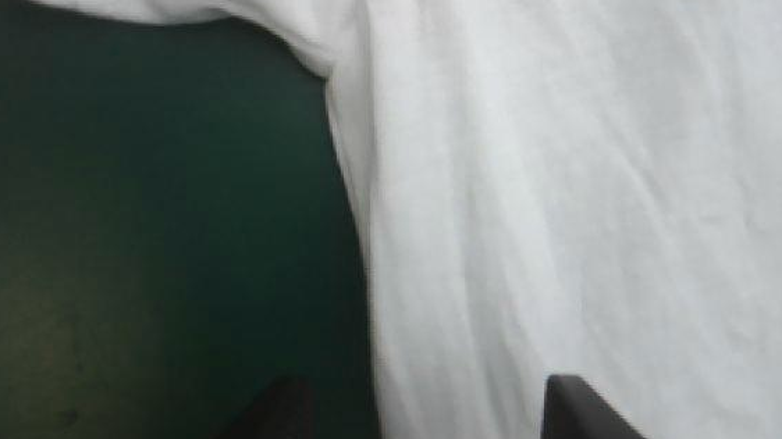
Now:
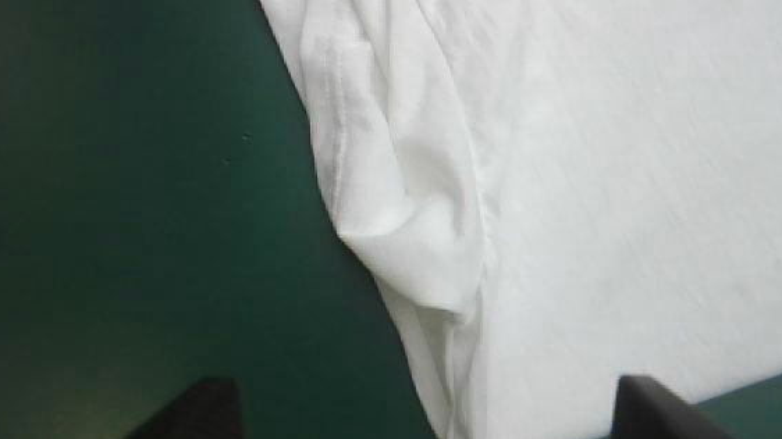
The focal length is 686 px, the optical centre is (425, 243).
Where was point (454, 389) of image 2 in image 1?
out of view
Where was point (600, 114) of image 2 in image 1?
[766, 393]
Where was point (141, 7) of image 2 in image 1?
out of view
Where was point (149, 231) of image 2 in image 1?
out of view
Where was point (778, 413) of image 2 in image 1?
out of view
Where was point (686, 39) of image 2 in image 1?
out of view
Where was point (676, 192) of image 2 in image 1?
out of view
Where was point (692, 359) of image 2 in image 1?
out of view
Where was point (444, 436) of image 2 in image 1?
out of view
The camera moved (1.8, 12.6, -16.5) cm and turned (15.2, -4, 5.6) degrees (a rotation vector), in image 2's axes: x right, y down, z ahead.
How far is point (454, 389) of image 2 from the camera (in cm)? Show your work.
Match in image 1: out of view, so can't triangulate
Depth ≈ 28.4 cm
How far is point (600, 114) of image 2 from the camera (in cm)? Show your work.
Match in image 1: (766, 393)
Lens distortion: small
With the camera's turn undone = (766, 393) rotated by (-15.2, 4, -5.6) degrees = (890, 568)
Shift in y = 568 − 114 = 454 px
Pixels from centre = 568 − 243 = 325 px
Depth = (focal length × move down − pixels from centre × move ahead) / shift = (686 × 12.6 − 325 × (-16.5)) / 454 = (8643.6 − (-5362.5)) / 454 = 14006.1 / 454 = 30.9 cm
